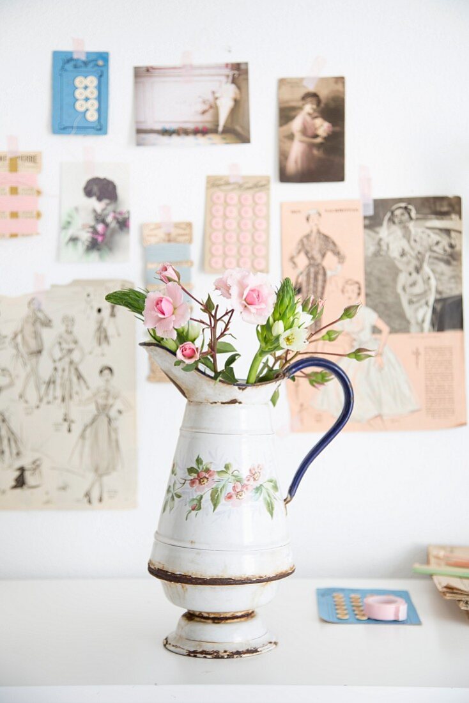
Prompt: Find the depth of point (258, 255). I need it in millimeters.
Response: 1522 millimeters

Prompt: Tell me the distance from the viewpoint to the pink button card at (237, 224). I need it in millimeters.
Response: 1525 millimeters

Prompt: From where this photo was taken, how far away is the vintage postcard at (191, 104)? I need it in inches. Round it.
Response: 60 inches

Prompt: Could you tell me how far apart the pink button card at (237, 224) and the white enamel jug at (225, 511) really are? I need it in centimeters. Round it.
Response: 47 centimeters

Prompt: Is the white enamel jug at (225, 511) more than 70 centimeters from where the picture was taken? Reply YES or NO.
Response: YES

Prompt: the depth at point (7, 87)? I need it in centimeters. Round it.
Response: 154 centimeters

